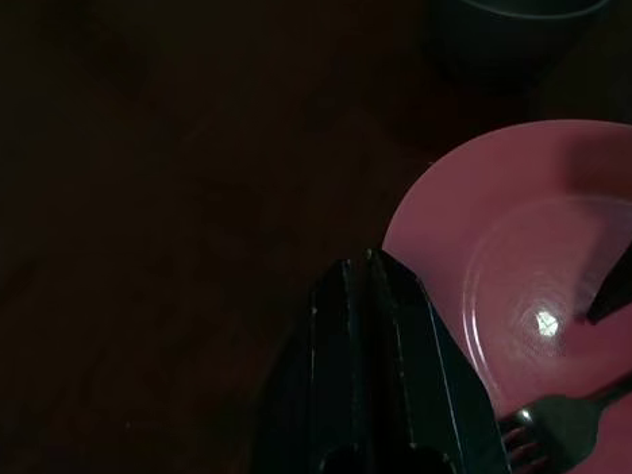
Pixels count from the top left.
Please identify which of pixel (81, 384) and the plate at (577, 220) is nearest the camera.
That's pixel (81, 384).

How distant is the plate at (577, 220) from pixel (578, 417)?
Estimated: 9.2 centimeters.

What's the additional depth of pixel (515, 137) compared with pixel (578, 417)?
The gap is 7.2 centimeters.

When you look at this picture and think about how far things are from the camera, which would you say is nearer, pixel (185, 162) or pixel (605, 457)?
Pixel (605, 457) is the nearer one.

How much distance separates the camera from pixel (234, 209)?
25.8 centimeters.

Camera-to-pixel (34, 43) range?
Approximately 32.4 centimeters.

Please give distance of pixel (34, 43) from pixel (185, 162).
They're about 14.3 centimeters apart.

